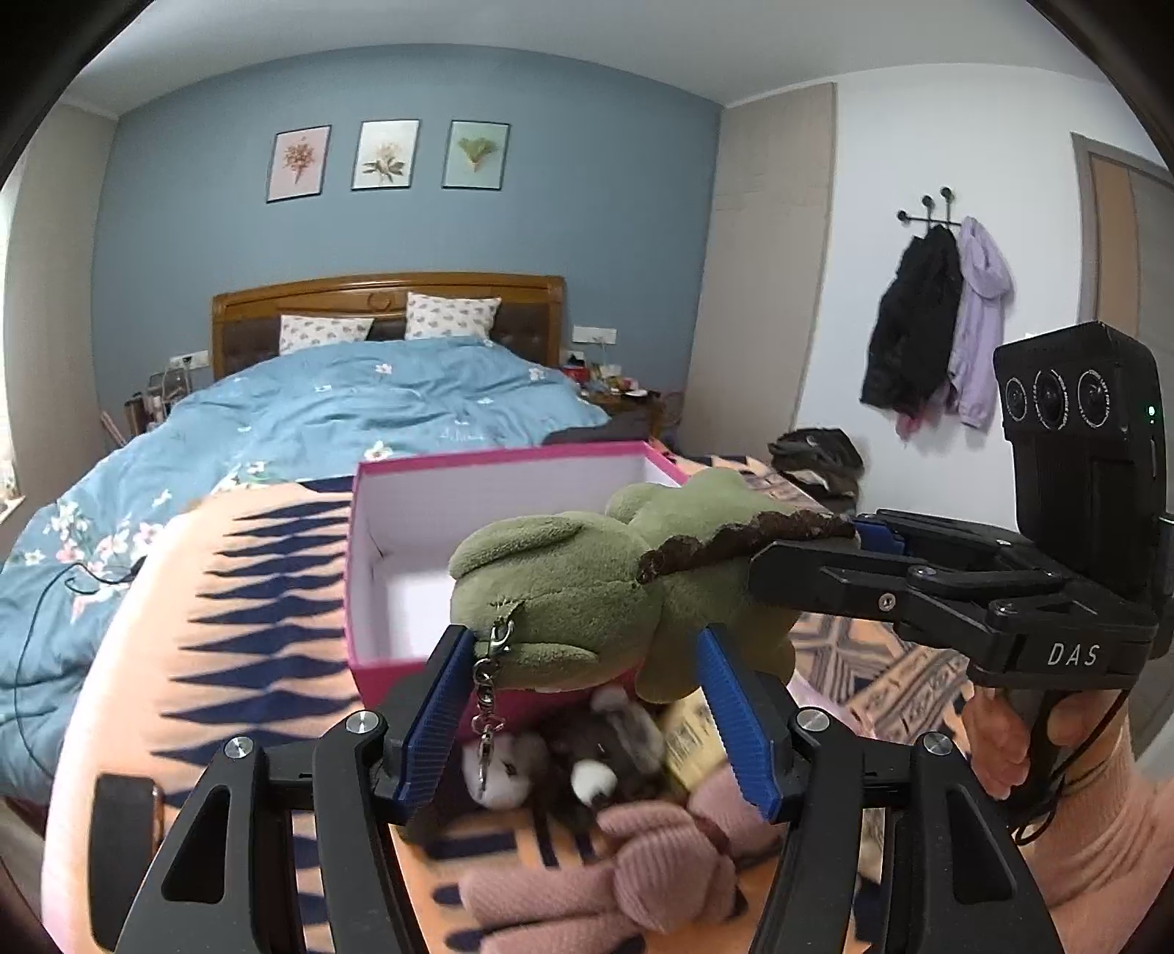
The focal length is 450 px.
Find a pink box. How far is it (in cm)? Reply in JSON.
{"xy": [413, 508], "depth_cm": 39.1}
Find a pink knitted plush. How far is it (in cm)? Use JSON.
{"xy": [666, 875], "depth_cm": 16.5}
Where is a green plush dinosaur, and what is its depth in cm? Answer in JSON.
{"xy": [617, 591], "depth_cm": 11.9}
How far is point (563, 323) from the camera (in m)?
2.201
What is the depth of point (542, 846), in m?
0.208
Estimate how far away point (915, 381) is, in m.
1.135
